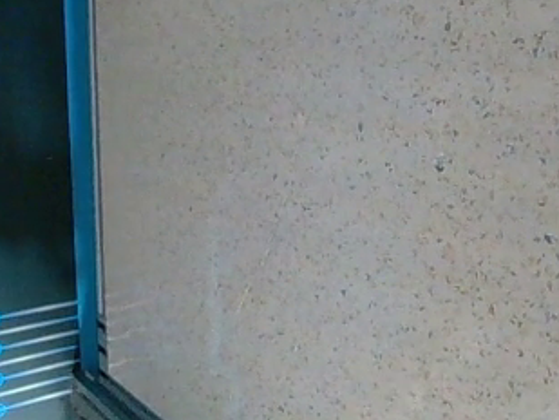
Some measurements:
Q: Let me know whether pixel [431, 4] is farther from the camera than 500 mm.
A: Nope.
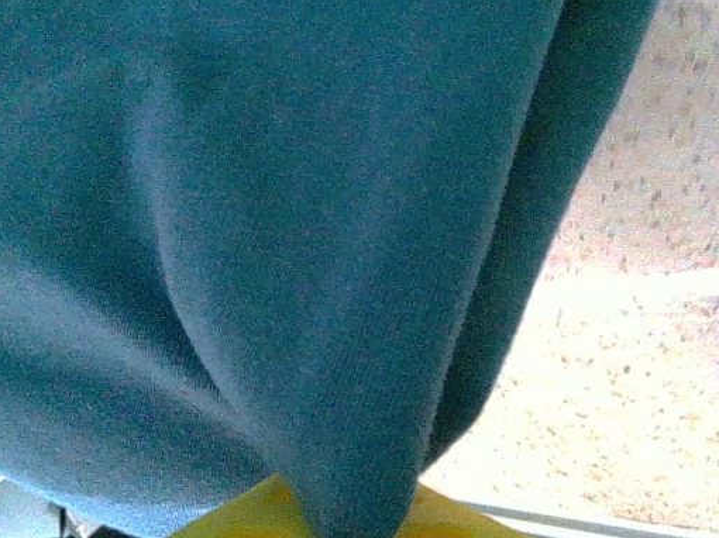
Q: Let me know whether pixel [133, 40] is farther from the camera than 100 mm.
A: Yep.
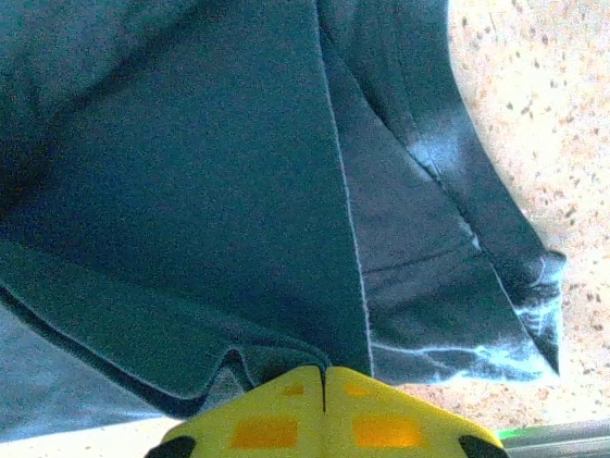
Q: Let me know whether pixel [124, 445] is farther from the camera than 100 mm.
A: Yep.
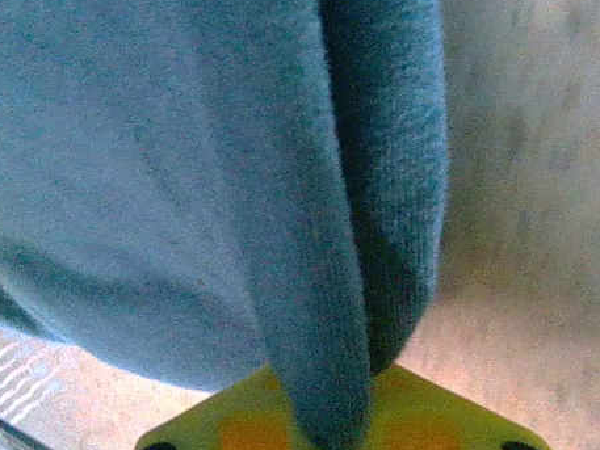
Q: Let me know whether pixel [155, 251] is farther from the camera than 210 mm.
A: Nope.
